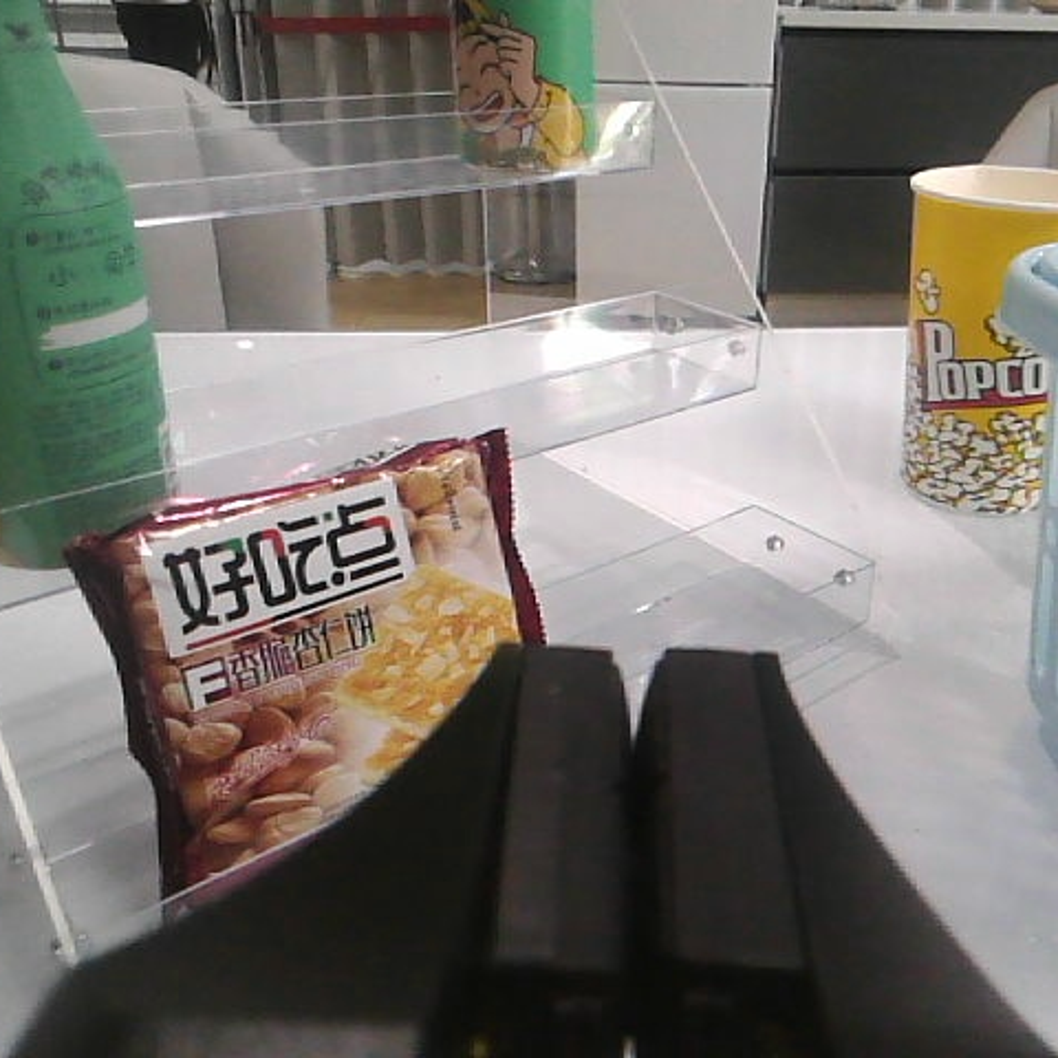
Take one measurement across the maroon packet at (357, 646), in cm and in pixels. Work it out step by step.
True span ≈ 13.9 cm
Edge pixels: (127, 712), (534, 596)
Span in the image = √((534 − 127)² + (712 − 596)²) = 423 px
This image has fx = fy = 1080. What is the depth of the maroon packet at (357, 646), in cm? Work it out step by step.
Depth = focal length × true span / span in the image = 1080 × 13.9 / 423 = 35.5 cm
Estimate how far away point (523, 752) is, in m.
0.094
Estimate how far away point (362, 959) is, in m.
0.066
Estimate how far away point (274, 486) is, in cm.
36.0
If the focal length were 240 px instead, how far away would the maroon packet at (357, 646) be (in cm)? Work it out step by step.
Depth = focal length × true span / span in the image = 240 × 13.9 / 423 = 7.9 cm
